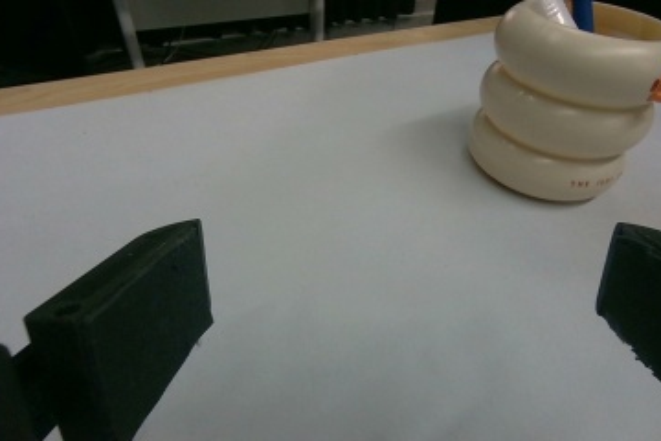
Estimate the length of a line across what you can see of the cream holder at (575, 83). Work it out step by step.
Physical span ≈ 9.8 cm
Opposite edges: (483, 76), (651, 122)
Apparent span = √((651 − 483)² + (122 − 76)²) = 174 px
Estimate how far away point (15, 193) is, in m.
0.219
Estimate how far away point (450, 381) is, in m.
0.162
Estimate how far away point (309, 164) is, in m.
0.264
